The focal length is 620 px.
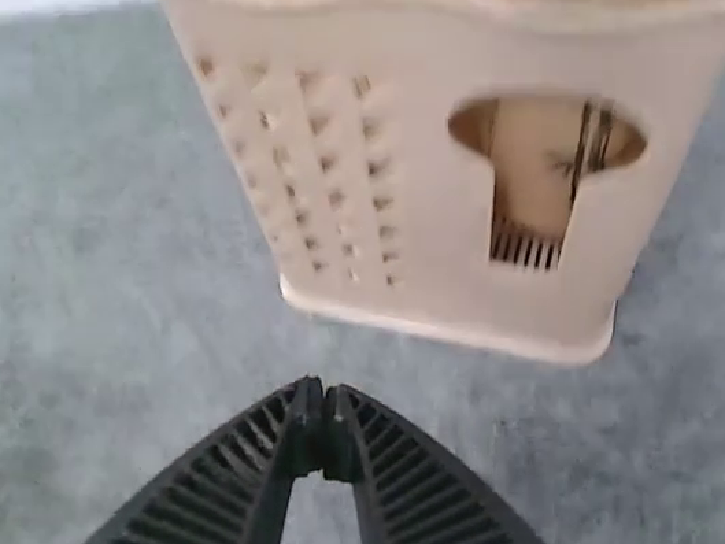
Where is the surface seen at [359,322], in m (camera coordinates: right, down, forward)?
(-0.001, 0.021, 0.257)

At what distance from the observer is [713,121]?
0.283 m

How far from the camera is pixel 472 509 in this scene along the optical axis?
93 millimetres

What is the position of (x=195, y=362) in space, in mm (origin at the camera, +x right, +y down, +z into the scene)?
(-70, 38, 261)

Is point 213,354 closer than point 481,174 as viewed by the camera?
No

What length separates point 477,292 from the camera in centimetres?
22.1

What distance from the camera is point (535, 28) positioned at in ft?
0.391

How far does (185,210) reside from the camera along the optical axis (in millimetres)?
309

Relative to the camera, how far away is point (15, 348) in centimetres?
28.2

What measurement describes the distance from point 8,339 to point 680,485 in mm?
282

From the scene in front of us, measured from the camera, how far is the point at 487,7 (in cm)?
11.9

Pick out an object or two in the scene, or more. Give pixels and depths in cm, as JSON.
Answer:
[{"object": "beige basket", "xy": [374, 170], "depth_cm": 17.5}]

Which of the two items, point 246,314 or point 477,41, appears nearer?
point 477,41

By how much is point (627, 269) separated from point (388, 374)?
9.6cm

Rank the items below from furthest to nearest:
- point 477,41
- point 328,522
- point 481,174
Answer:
point 328,522 > point 481,174 > point 477,41

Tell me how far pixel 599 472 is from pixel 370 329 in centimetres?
9.9

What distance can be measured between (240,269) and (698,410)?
7.50 inches

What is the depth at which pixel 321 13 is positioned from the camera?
0.428ft
